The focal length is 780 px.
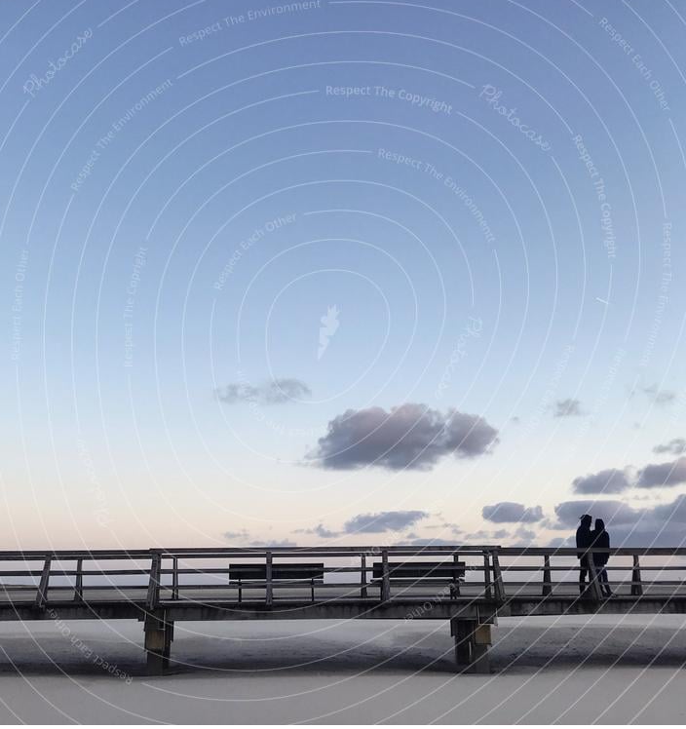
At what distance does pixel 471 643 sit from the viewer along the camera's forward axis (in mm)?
15897

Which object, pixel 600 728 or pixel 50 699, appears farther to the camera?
pixel 50 699

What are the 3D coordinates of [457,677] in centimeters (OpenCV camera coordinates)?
(220, 604, 1505)

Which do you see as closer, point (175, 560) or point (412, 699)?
point (412, 699)

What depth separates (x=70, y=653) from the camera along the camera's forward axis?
696 inches

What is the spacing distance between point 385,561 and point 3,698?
7.33 metres

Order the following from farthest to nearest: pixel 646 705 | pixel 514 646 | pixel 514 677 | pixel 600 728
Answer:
pixel 514 646 > pixel 514 677 > pixel 646 705 > pixel 600 728

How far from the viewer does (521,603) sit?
15.6m

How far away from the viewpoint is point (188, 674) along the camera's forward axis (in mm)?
15324

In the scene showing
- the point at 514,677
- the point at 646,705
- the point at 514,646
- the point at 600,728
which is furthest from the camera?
the point at 514,646

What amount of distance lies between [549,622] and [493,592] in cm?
1040

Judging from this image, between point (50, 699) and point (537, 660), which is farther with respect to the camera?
point (537, 660)

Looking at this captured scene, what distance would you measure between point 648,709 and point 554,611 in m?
3.29

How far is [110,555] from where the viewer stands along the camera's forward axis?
15551mm

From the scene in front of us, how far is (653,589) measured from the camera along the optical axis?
700 inches

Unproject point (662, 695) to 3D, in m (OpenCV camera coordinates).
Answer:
(5.48, 5.69, 13.51)

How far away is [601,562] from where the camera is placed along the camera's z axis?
649 inches

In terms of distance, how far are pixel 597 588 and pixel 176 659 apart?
902cm

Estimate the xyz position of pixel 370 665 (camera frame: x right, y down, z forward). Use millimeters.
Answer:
(579, 6315, 16368)

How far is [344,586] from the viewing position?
1669cm

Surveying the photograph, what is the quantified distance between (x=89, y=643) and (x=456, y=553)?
9.90 metres

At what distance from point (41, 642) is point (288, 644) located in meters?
6.37

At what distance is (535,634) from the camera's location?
2114 cm
